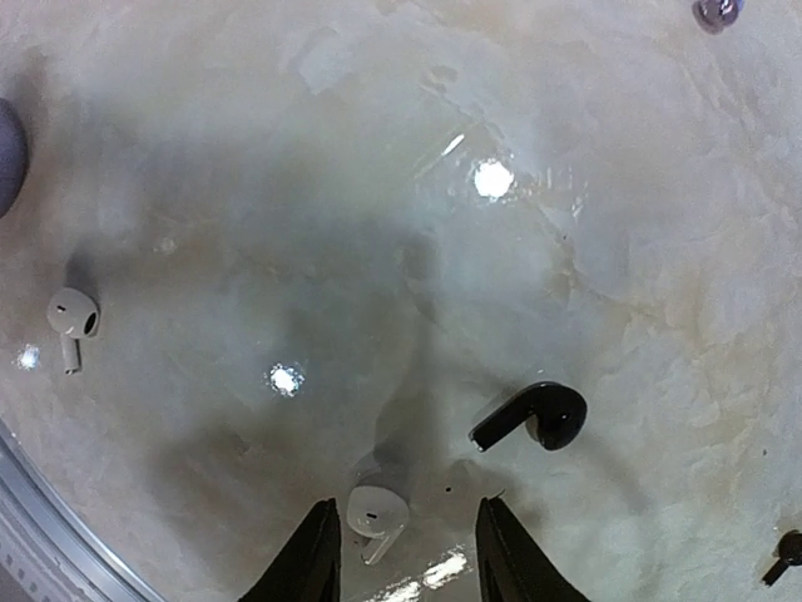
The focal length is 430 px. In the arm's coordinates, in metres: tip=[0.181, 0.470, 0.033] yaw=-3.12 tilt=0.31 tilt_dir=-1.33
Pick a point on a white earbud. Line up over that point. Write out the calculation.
White earbud: at (73, 314)
Spot straight below the gripper: (412, 470)
Error right in the picture ≈ -0.105 m
Error up in the picture ≈ 0.047 m
Picture right, in the arm's axes = (cos(yaw), sin(yaw)) = (cos(-3.12), sin(-3.12)) = (-1.000, -0.022)
Picture up, in the arm's axes = (-sin(yaw), cos(yaw)) = (0.022, -1.000)
Move = error right * picture right + error up * picture up = -0.105 * (-1.000, -0.022) + 0.047 * (0.022, -1.000) = (0.106, -0.045) m
New position = tip + move = (0.181, 0.470) + (0.106, -0.045) = (0.287, 0.425) m
Distance to move = sqrt(0.106^2 + (-0.045)^2) = 0.115 m
Lined up already (within 0.02 m)? 0.115 >= 0.02, so no
